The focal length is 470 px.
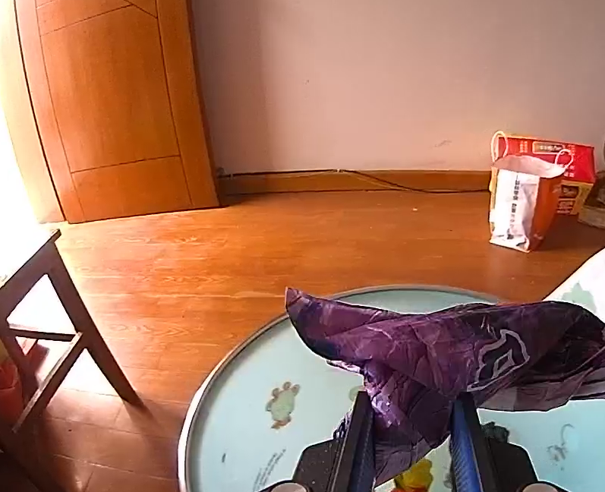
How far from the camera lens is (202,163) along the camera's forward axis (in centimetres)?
176.9

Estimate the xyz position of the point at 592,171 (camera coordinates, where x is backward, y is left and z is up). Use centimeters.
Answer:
(-131.6, -93.3, 27.0)

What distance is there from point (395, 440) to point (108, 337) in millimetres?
1345

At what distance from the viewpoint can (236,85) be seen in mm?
1707

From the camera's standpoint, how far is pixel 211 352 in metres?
1.181

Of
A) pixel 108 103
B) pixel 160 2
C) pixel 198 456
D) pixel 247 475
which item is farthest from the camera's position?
pixel 108 103

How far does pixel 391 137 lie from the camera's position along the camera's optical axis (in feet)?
5.616

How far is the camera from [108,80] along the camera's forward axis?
1632mm

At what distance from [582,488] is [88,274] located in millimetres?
1703

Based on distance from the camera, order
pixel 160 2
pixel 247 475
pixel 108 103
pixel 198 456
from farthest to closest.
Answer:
pixel 108 103
pixel 160 2
pixel 247 475
pixel 198 456

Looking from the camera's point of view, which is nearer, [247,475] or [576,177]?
[247,475]

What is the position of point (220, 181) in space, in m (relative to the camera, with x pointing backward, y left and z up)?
(-1.910, 0.344, 0.267)

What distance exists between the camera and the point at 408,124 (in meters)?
1.669

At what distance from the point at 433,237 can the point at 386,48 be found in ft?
2.275

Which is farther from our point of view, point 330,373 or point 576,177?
point 576,177

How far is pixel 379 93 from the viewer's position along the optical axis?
163.2 cm

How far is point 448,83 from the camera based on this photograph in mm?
1557

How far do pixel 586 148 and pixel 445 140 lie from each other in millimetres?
526

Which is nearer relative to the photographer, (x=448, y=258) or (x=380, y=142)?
(x=448, y=258)

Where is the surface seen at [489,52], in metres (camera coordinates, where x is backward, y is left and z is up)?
(-1.460, -0.620, 0.699)

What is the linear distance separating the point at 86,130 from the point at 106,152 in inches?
5.42

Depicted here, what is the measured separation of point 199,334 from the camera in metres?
1.243

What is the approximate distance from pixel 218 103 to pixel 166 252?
0.596m
